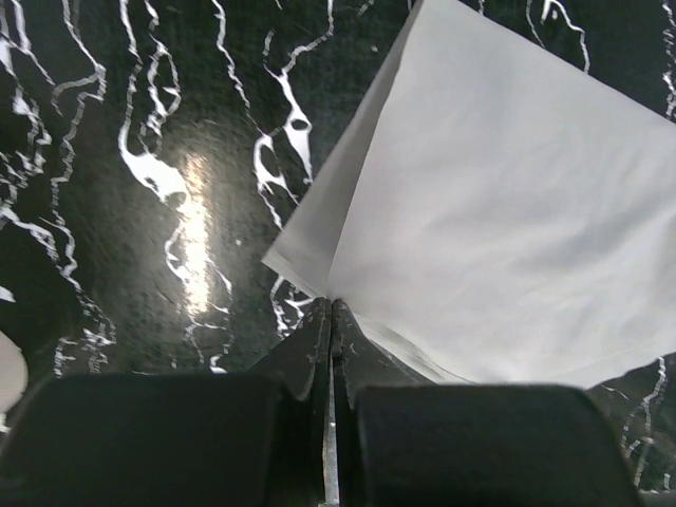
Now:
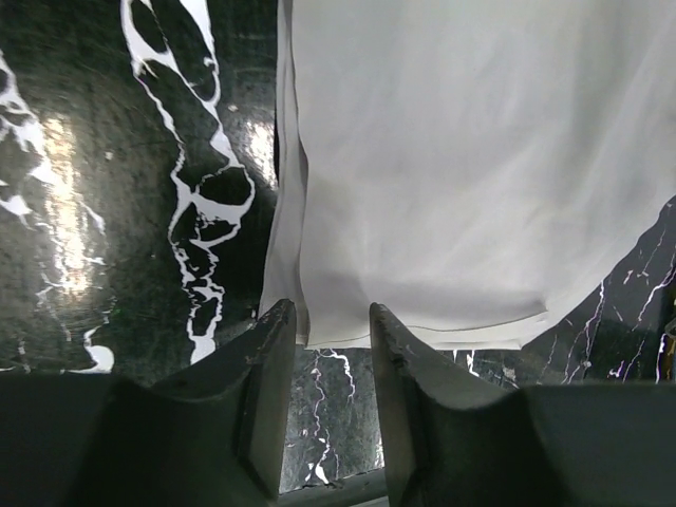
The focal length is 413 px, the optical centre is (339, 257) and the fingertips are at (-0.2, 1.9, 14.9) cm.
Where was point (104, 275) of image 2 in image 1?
[227, 320]
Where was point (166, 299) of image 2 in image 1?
[266, 340]
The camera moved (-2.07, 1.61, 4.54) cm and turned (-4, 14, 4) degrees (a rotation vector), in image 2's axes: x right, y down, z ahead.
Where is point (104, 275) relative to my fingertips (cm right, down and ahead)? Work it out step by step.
Same point in image 1: (227, 320)
Lens distortion: small
With the camera's turn undone = (227, 320) rotated by (4, -14, -4) degrees = (115, 308)
Shift in y = 308 - 275 = 33 px
Pixels from centre = 308 - 257 = 51 px
Depth = (focal length · move down - pixels from centre · move ahead) / shift = (413 · 1.61 - 51 · 4.54) / 33 = (664.93 - 231.54) / 33 = 433.39 / 33 = 13.1 cm
Right of the camera = (x - centre x) · depth / focal length = (104 - 339) · 13.1 / 413 = -7.5 cm
Down from the camera = (y - centre y) · depth / focal length = (275 - 257) · 13.1 / 413 = 0.6 cm
From the fingertips = (right, down, depth) - fingertips = (-7.5, 0.6, 13.1) - (-0.2, 1.9, 14.9) = (-7.3, -1.3, -1.8) cm
Is that point where the fingertips would close? no
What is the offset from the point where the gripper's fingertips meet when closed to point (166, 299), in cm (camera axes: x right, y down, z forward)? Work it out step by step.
Same point in image 1: (266, 340)
Lens distortion: small
With the camera's turn undone = (266, 340) rotated by (4, -14, -4) degrees = (162, 324)
Shift in y = 324 - 299 = 25 px
Pixels from centre = 324 - 257 = 67 px
Depth = (focal length · move down - pixels from centre · move ahead) / shift = (413 · 1.61 - 67 · 4.54) / 25 = (664.93 - 304.18) / 25 = 360.75 / 25 = 14.4 cm
Right of the camera = (x - centre x) · depth / focal length = (166 - 339) · 14.4 / 413 = -6.0 cm
Down from the camera = (y - centre y) · depth / focal length = (299 - 257) · 14.4 / 413 = 1.5 cm
From the fingertips = (right, down, depth) - fingertips = (-6.0, 1.5, 14.4) - (-0.2, 1.9, 14.9) = (-5.8, -0.4, -0.5) cm
Is that point where the fingertips would close? no
